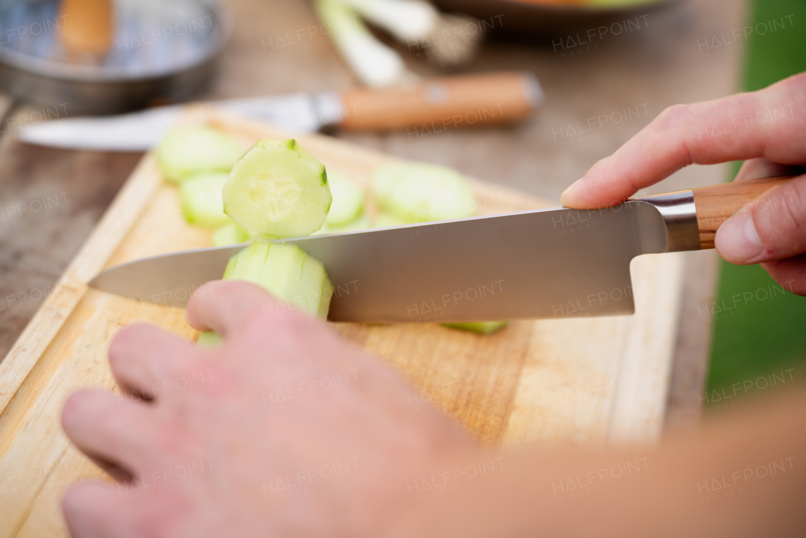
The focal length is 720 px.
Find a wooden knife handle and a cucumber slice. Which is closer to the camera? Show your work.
Wooden knife handle: at (443, 103), depth: about 39.8 cm
Cucumber slice: at (278, 190), depth: about 25.4 cm
Compare the depths: 25.4 < 39.8
Closer: cucumber slice
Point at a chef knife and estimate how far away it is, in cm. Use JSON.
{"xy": [476, 259], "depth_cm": 27.1}
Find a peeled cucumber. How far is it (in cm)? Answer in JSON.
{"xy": [281, 278], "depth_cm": 25.6}
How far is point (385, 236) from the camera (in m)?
0.266
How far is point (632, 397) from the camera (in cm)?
30.4
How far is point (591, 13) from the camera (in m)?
0.402
